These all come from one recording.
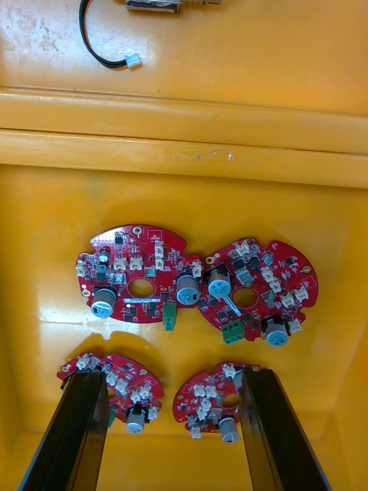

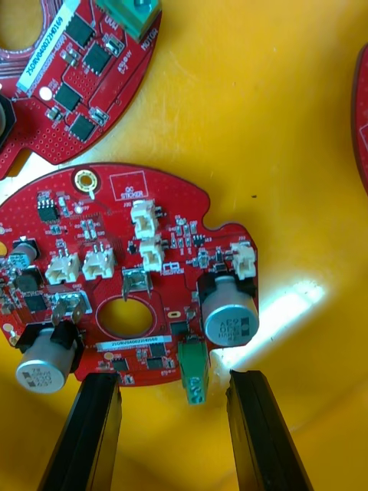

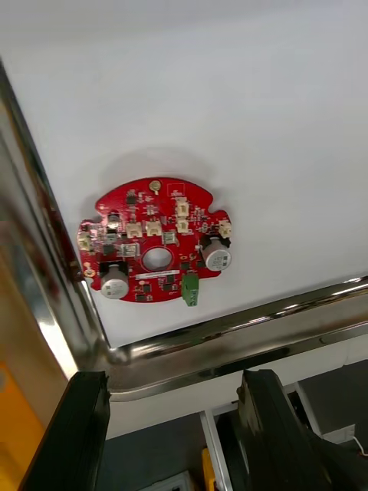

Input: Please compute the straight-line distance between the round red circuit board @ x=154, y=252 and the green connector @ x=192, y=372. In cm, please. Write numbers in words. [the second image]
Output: five centimetres
